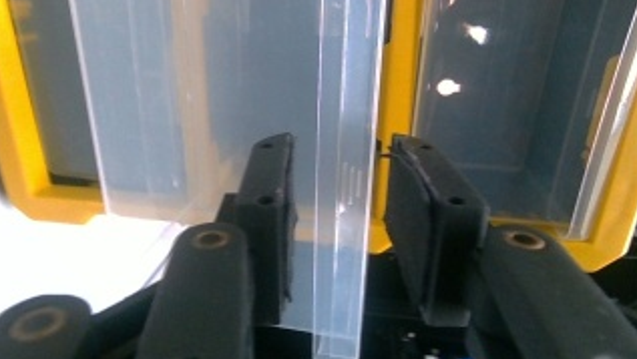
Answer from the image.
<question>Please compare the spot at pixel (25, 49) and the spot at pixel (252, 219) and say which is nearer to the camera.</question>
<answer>the spot at pixel (252, 219)</answer>
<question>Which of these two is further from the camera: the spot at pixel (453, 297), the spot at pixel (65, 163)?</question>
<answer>the spot at pixel (65, 163)</answer>
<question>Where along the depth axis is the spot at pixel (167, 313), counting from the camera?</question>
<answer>56 mm</answer>
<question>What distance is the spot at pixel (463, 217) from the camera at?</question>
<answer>78 mm</answer>
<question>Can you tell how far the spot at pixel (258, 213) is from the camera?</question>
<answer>79 mm</answer>
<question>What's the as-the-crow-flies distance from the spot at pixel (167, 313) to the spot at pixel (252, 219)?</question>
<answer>27 mm</answer>
